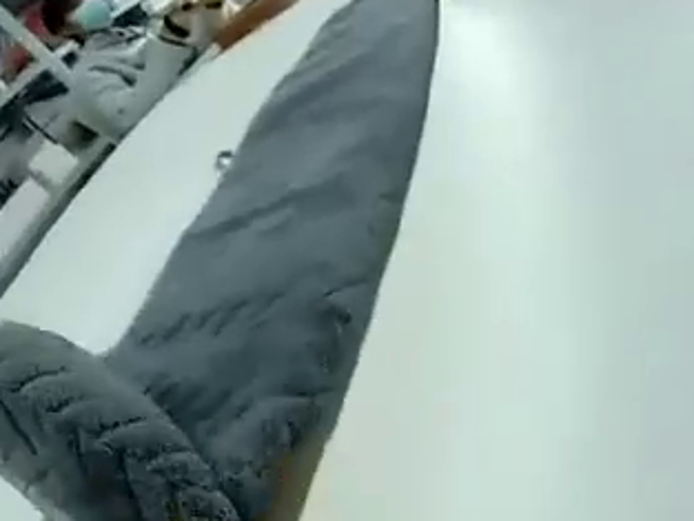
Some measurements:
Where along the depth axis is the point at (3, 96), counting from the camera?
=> 171.9 centimetres
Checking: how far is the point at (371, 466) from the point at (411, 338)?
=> 4.8 centimetres
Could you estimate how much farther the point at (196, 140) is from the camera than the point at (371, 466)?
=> 42.6 centimetres
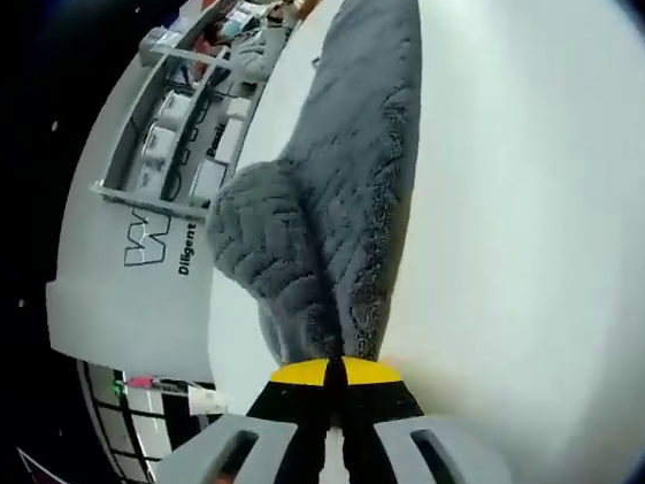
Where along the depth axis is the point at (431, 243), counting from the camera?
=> 10.6 centimetres
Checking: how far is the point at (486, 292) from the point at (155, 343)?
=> 270.8 centimetres
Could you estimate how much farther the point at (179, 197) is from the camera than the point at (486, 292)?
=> 211.1 centimetres
